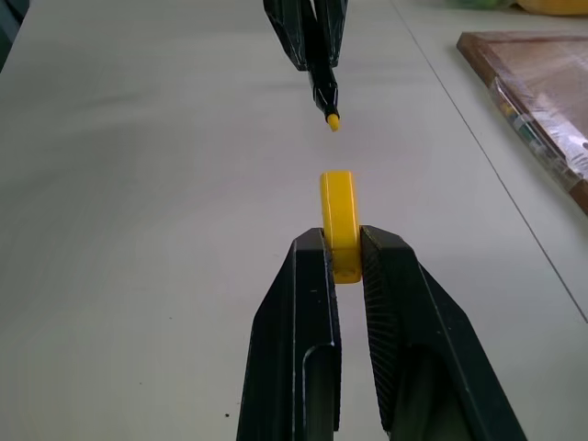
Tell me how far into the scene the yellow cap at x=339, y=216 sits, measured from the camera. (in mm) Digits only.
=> 98
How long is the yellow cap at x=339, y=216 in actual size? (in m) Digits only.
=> 0.032
